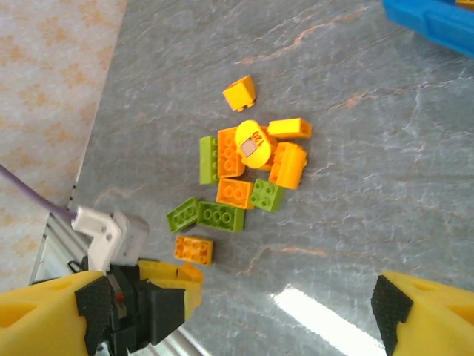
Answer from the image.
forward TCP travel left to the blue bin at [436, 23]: 194mm.
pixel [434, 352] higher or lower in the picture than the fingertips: Lower.
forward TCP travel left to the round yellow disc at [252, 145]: 258mm.
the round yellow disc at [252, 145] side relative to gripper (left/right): Right.
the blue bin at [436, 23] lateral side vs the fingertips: Right.
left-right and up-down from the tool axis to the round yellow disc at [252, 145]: Right: 14mm, down: 47mm.
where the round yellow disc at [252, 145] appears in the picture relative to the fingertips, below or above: Above.
